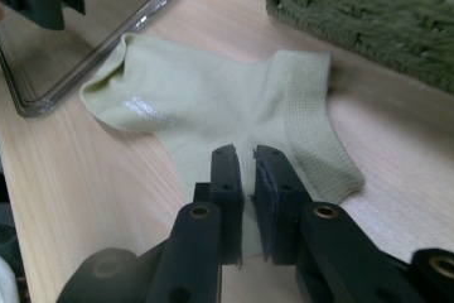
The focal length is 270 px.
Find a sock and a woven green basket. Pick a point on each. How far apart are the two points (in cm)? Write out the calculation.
Sock: at (172, 91), depth ≈ 16.6 cm
Woven green basket: at (421, 35), depth ≈ 10.0 cm
Offset across the image ≈ 10.4 cm
Depth offset = 16.6 - 10.0 = 6.6 cm
Straight-line distance = √(offset across the image² + depth offset²) = √(10.4² + 6.6²) = 12.3 cm
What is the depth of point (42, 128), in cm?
20.7
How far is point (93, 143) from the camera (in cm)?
17.7
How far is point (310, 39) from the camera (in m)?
0.148
